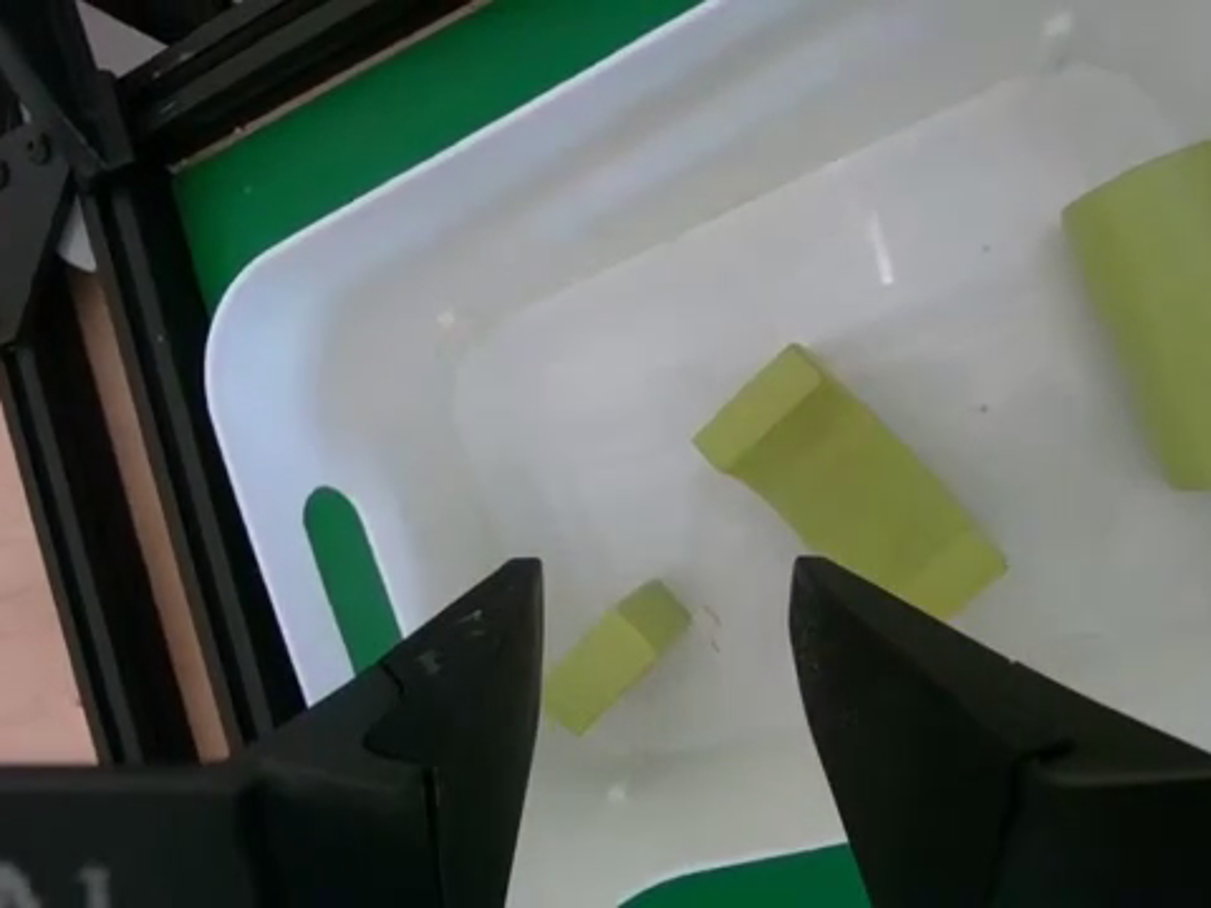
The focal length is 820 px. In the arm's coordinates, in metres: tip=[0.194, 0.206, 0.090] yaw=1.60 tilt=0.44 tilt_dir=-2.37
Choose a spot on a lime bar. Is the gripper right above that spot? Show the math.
Lime bar: pixel (851, 483)
Spot straight below the gripper: (762, 527)
Error right in the picture: about 0.021 m
Error up in the picture: about 0.011 m
Picture right, in the arm's axes = (cos(yaw), sin(yaw)) = (cos(1.60), sin(1.60)) = (-0.029, 1.000)
Picture up, in the arm's axes = (-sin(yaw), cos(yaw)) = (-1.000, -0.029)
Move = error right * picture right + error up * picture up = 0.021 * (-0.029, 1.000) + 0.011 * (-1.000, -0.029) = (-0.012, 0.021) m
Target = tip + move = (0.194, 0.206) + (-0.012, 0.021) = (0.182, 0.227) m
Distance to move = sqrt((-0.012)^2 + 0.021^2) = 0.024 m
Lined up (within 0.02 m)? 0.024 >= 0.02, so no
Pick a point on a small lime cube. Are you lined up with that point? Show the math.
Small lime cube: pixel (616, 657)
Spot straight below the gripper: (762, 527)
Error right in the picture: about -0.030 m
Error up in the picture: about -0.028 m
Picture right, in the arm's axes = (cos(yaw), sin(yaw)) = (cos(1.60), sin(1.60)) = (-0.029, 1.000)
Picture up, in the arm's axes = (-sin(yaw), cos(yaw)) = (-1.000, -0.029)
Move = error right * picture right + error up * picture up = -0.030 * (-0.029, 1.000) + (-0.028) * (-1.000, -0.029) = (0.029, -0.029) m
Target = tip + move = (0.194, 0.206) + (0.029, -0.029) = (0.223, 0.177) m
Distance to move = sqrt(0.029^2 + (-0.029)^2) = 0.041 m
Lined up (within 0.02 m)? 0.041 >= 0.02, so no
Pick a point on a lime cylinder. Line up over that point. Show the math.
Lime cylinder: pixel (1204, 319)
Spot straight below the gripper: (762, 527)
Error right in the picture: about 0.082 m
Error up in the picture: about 0.043 m
Picture right, in the arm's axes = (cos(yaw), sin(yaw)) = (cos(1.60), sin(1.60)) = (-0.029, 1.000)
Picture up, in the arm's axes = (-sin(yaw), cos(yaw)) = (-1.000, -0.029)
Move = error right * picture right + error up * picture up = 0.082 * (-0.029, 1.000) + 0.043 * (-1.000, -0.029) = (-0.045, 0.081) m
Target = tip + move = (0.194, 0.206) + (-0.045, 0.081) = (0.149, 0.287) m
Distance to move = sqrt((-0.045)^2 + 0.081^2) = 0.093 m
Lined up to begin with (within 0.02 m)? 0.093 >= 0.02, so no
